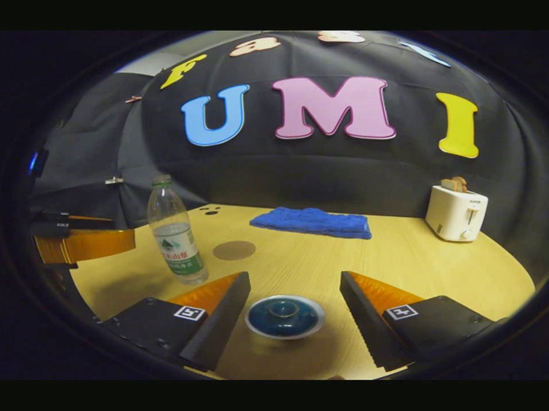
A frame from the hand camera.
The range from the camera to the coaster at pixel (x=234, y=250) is 16.6in.
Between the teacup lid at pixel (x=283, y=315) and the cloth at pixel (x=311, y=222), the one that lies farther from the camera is the cloth.
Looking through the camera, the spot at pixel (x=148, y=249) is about 15.9in away.
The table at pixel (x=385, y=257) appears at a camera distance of 13.3in.
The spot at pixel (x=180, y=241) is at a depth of 9.7in.
